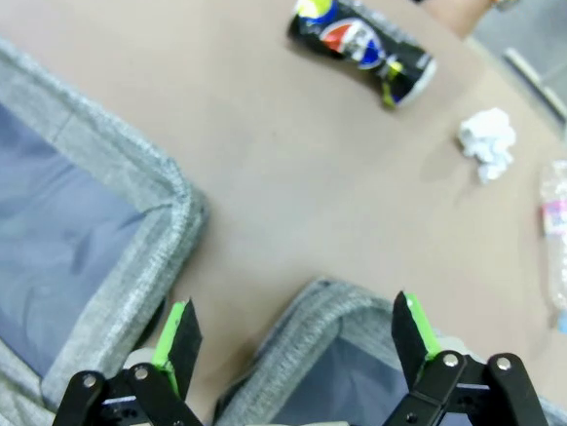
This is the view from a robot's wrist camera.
Operator: How far does the camera sit from the white paper wad near column 488, row 140?
[1] 21.5 inches
[2] 10.2 inches
Robot: [2] 10.2 inches
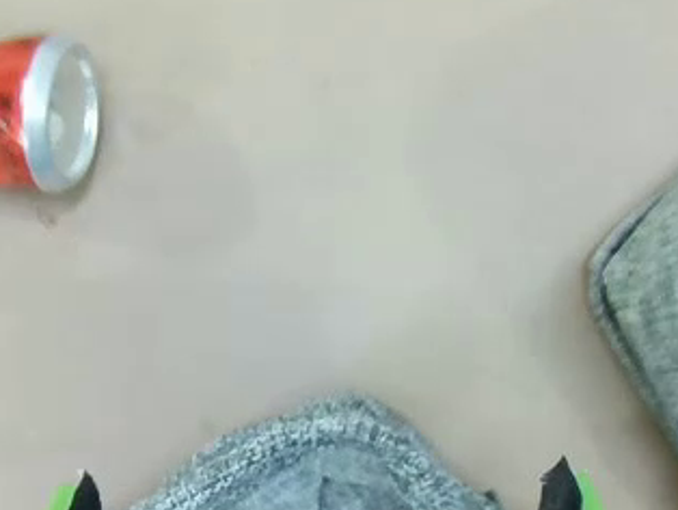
Operator: How far does the camera sit from pixel column 180, row 316?
[1] 9.9 inches
[2] 6.5 inches
[3] 15.1 inches
Robot: [1] 9.9 inches
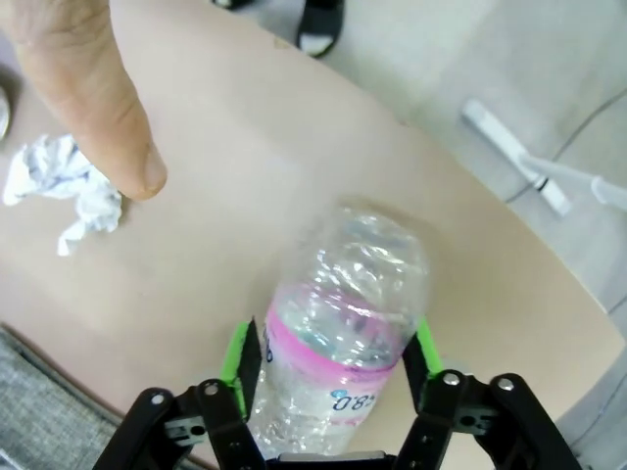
Operator: How far does the camera sit from the table near column 225, row 206?
[1] 6.2 inches
[2] 13.0 inches
Robot: [1] 6.2 inches
